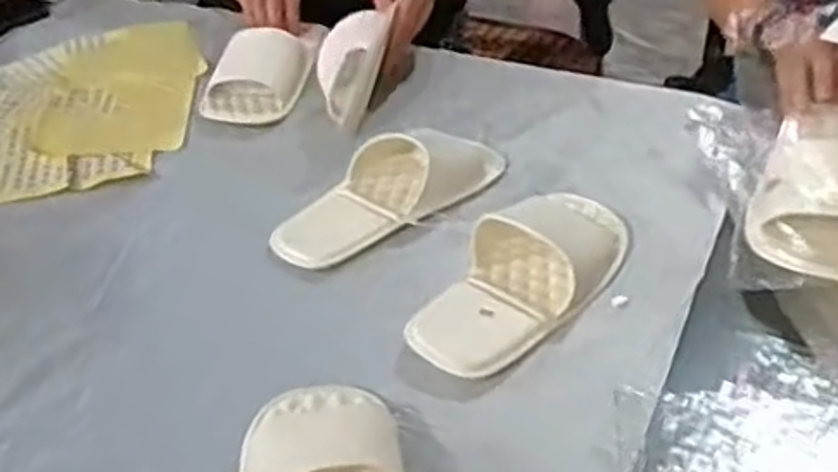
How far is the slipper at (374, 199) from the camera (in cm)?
87.2
